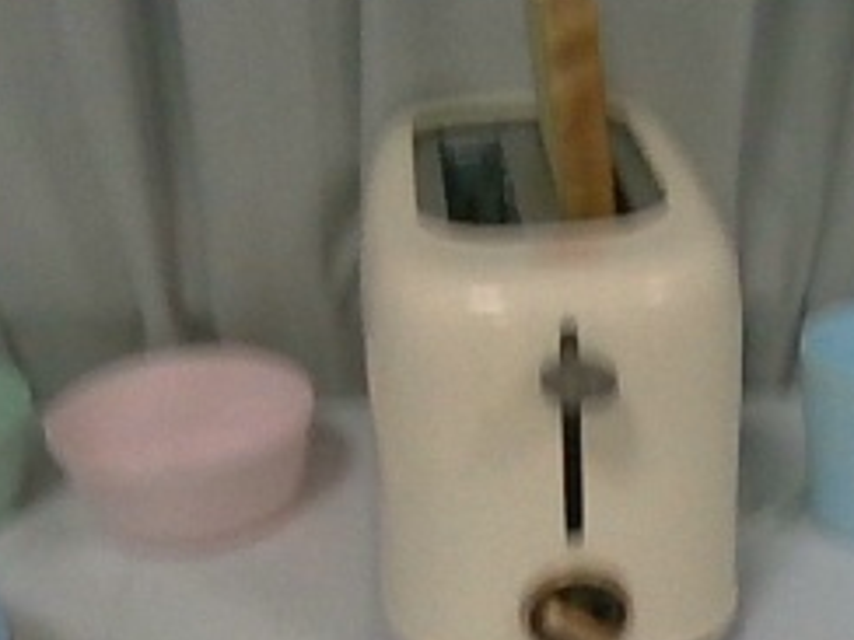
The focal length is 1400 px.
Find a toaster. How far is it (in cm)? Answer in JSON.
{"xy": [551, 358], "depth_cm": 43.6}
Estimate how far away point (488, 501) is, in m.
0.461
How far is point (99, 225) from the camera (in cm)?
64.8
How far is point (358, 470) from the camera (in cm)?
65.5
